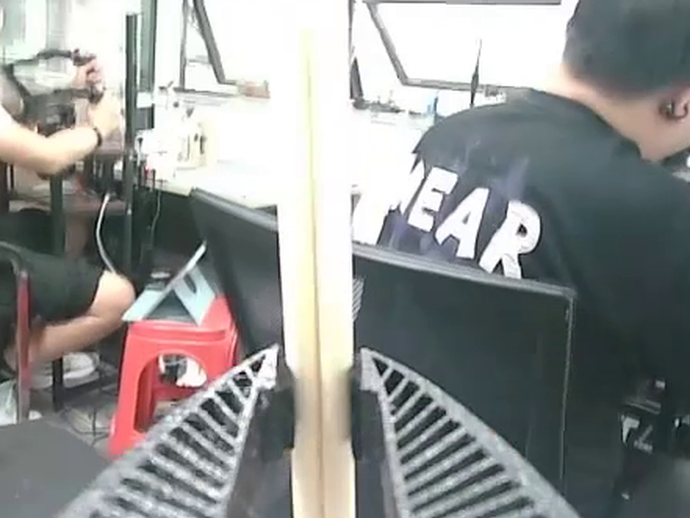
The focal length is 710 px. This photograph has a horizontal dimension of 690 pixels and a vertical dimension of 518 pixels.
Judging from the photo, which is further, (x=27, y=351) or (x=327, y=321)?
(x=27, y=351)

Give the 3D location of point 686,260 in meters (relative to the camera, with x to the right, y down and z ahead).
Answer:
(0.306, 0.001, 0.633)

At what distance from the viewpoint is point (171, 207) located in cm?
200.8

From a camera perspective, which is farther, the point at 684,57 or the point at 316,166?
the point at 684,57

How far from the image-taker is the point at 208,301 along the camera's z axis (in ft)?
5.58

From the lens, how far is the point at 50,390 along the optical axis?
185.7 centimetres

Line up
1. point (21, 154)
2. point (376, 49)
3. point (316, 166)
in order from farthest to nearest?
point (376, 49), point (21, 154), point (316, 166)

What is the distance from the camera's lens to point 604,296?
0.65 m

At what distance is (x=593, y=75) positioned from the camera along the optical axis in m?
0.69

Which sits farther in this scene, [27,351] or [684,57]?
[27,351]

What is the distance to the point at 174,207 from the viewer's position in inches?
78.73

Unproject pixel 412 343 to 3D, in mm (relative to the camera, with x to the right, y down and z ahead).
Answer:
(59, 74, 621)

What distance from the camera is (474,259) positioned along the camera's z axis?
0.68 m

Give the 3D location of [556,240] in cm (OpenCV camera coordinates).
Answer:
(19.2, -1.7, 64.1)

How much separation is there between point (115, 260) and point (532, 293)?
160.4 centimetres

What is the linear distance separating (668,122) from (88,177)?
5.220 feet

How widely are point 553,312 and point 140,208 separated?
159.4cm

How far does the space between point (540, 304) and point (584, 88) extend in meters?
0.28

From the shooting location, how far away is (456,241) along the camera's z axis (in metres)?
0.70

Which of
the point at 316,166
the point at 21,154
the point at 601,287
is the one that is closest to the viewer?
the point at 316,166

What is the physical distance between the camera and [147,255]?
2009mm

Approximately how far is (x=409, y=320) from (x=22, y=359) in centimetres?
133.4

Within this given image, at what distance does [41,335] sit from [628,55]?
59.64 inches
